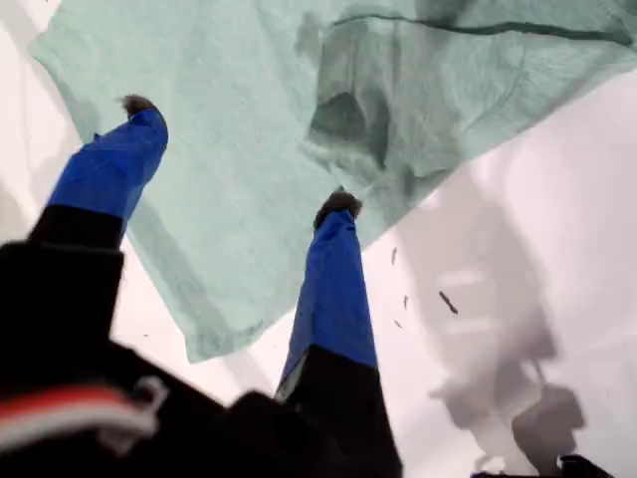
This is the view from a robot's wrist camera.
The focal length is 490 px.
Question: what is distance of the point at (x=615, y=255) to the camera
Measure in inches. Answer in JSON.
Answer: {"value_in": 9.5}

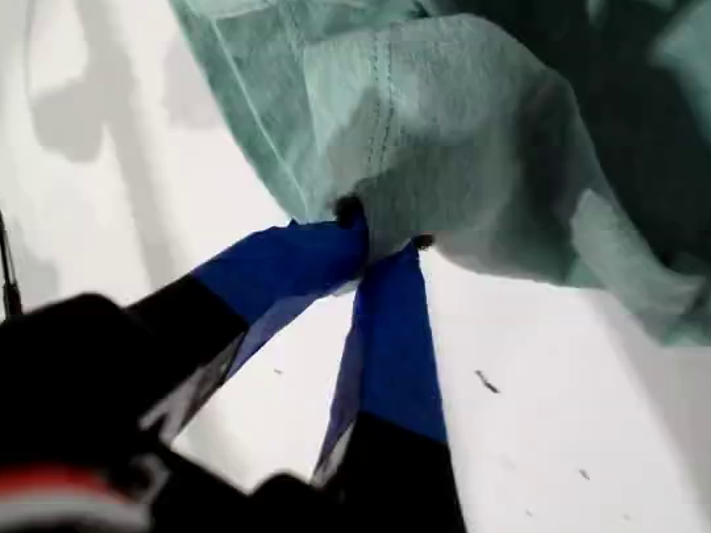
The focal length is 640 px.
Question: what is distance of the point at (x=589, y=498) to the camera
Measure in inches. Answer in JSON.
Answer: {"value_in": 9.4}

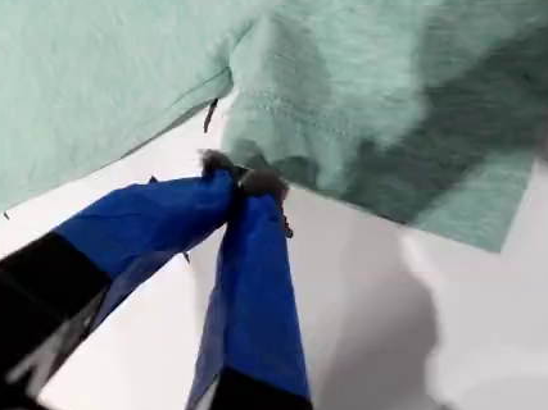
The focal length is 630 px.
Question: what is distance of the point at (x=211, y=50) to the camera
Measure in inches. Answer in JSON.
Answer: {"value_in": 8.1}

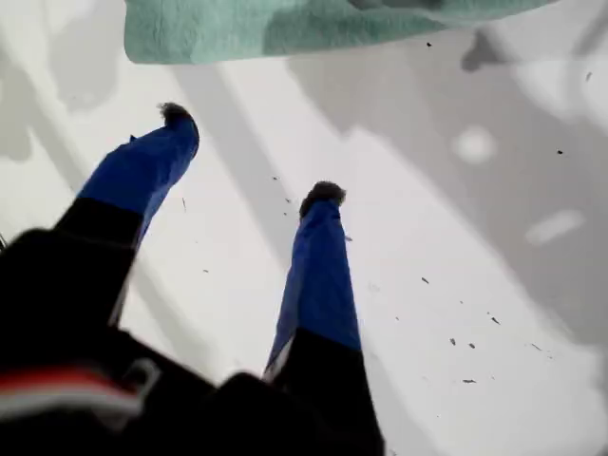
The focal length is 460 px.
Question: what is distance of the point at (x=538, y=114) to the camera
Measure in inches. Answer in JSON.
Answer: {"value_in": 6.1}

